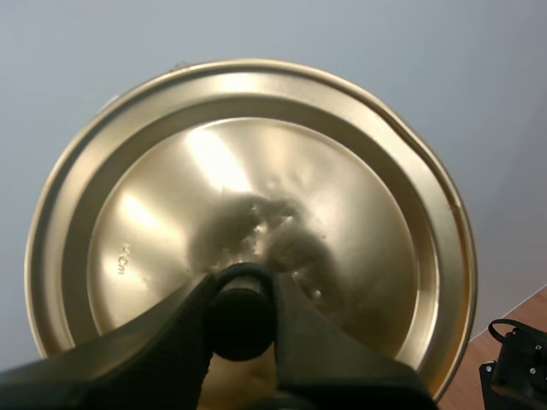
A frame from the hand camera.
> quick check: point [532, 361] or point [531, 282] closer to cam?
point [532, 361]
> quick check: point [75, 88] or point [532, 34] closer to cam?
point [75, 88]
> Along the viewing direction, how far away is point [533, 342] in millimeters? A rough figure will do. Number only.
302
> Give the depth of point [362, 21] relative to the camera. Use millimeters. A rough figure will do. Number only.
323
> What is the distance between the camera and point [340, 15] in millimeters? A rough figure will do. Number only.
316
